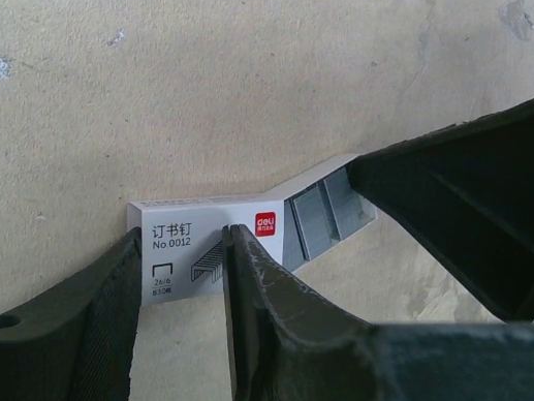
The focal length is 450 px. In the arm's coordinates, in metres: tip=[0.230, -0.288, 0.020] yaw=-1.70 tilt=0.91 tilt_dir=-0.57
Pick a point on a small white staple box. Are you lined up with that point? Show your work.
Small white staple box: pixel (192, 218)
Where the gripper would land if lowered vertically: (189, 235)
Error right in the picture ≈ -0.001 m
Error up in the picture ≈ 0.006 m
Picture right, in the arm's axes = (cos(yaw), sin(yaw)) = (cos(-1.70), sin(-1.70)) = (-0.129, -0.992)
Picture up, in the arm's axes = (-sin(yaw), cos(yaw)) = (0.992, -0.129)
Move = error right × picture right + error up × picture up = -0.001 × (-0.129, -0.992) + 0.006 × (0.992, -0.129) = (0.006, 0.000) m
Target = tip + move = (0.230, -0.288) + (0.006, 0.000) = (0.236, -0.288) m
Length of the move = √(0.006² + 0.000²) = 0.006 m
Lined up (within 0.02 m)? 0.006 < 0.02, so yes
